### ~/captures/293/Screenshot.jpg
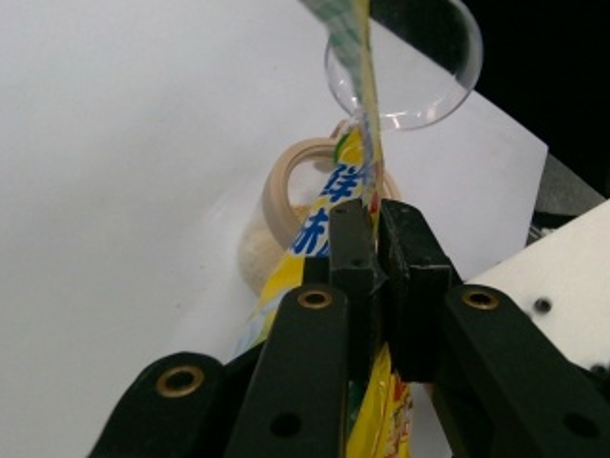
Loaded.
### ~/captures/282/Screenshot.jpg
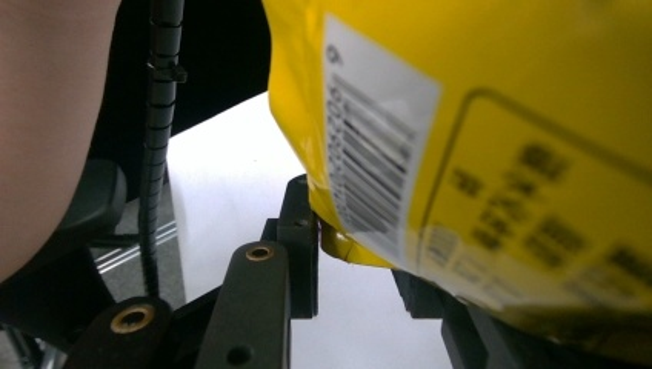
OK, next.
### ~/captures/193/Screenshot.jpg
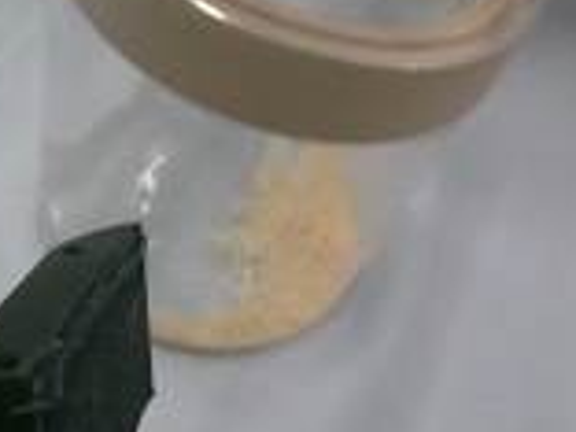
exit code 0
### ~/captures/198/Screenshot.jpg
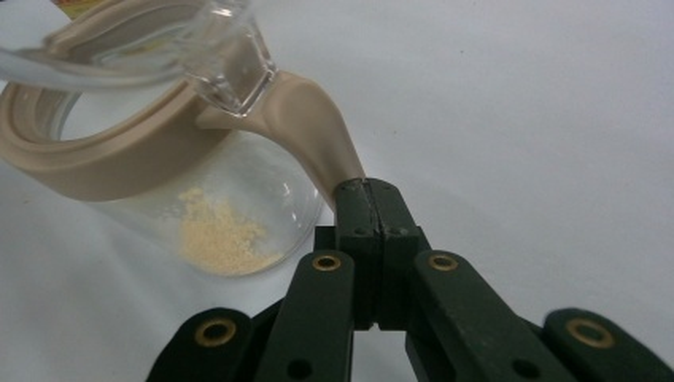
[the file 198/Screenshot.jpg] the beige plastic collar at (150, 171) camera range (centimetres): 8.6
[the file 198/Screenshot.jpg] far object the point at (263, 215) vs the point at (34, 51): point at (263, 215)
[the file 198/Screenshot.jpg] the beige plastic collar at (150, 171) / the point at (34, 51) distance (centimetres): 7.0
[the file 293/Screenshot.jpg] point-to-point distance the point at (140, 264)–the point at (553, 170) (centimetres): 160.8
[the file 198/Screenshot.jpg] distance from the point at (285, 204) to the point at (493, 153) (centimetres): 10.2
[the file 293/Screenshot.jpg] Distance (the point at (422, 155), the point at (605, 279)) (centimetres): 29.1
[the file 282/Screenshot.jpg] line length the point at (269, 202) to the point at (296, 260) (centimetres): 19.9
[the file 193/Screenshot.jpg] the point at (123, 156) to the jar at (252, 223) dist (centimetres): 3.7
